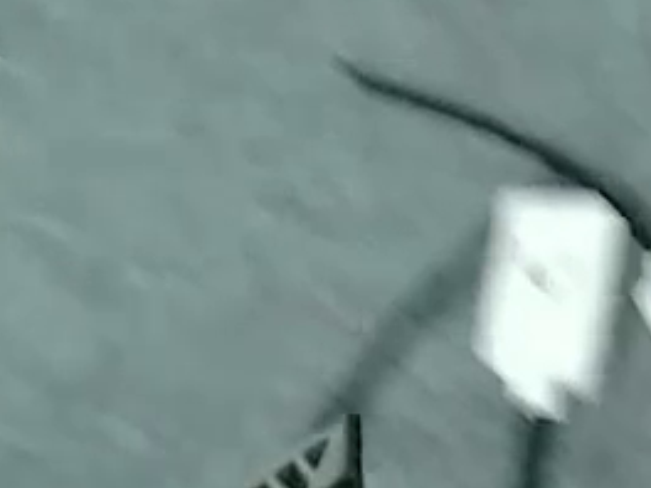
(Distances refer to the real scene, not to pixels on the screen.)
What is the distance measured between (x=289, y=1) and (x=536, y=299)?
15.2cm

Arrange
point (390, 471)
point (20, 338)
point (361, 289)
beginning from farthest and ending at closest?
point (20, 338) > point (361, 289) > point (390, 471)

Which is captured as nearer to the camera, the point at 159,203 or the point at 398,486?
the point at 398,486

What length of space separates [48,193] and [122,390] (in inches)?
3.15

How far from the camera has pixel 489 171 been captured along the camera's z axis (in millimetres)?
329

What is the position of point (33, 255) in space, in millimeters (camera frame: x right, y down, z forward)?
(-93, 4, 374)

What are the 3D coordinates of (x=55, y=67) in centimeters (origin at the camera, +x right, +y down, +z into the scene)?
(-9.3, -6.2, 40.7)

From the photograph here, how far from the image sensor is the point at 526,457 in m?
0.288

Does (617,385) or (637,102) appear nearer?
(617,385)

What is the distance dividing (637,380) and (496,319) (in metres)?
0.041

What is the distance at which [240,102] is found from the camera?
1.219ft

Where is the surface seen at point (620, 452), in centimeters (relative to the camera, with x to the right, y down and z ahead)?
(7.6, 5.4, 28.0)

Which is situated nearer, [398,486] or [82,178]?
[398,486]

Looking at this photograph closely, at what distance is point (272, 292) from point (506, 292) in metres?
0.076

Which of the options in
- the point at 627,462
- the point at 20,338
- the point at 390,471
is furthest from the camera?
the point at 20,338

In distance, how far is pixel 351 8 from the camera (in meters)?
0.374

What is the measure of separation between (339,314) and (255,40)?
0.356 feet

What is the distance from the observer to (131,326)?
349 millimetres

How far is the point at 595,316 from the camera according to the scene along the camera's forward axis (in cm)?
29.1

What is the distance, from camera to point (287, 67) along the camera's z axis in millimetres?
371

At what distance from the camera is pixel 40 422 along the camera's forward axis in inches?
13.65

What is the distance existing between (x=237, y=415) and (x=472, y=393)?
0.069 meters

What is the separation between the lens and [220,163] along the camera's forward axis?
1.192 ft
